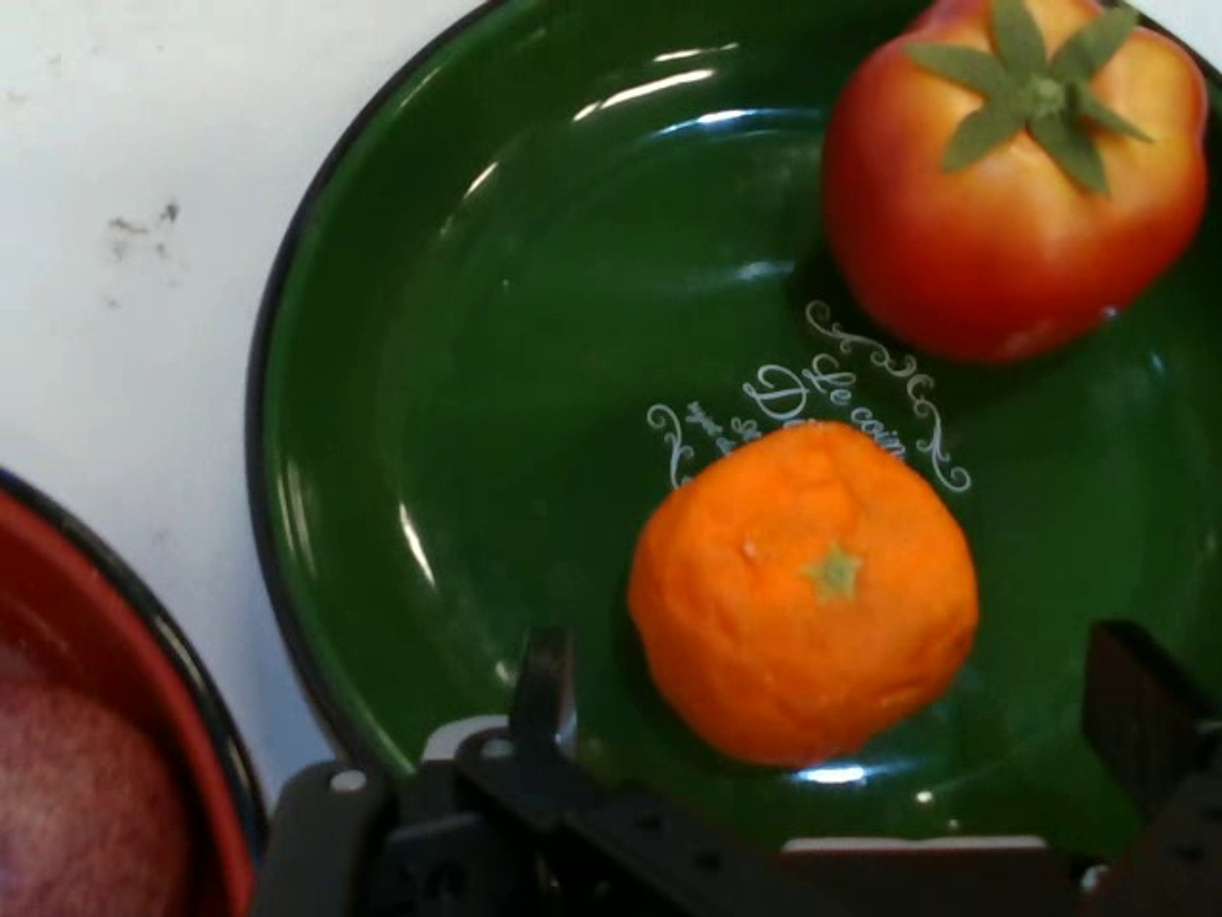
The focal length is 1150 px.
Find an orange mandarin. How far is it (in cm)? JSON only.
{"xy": [802, 581], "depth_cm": 19.4}
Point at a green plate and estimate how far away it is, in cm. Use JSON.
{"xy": [478, 381], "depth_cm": 25.8}
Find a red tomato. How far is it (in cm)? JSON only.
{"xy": [1011, 184], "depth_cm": 20.8}
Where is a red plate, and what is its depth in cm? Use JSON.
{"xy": [94, 633], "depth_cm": 21.7}
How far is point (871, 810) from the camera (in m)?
0.229
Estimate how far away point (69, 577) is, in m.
0.215
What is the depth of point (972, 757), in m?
0.231
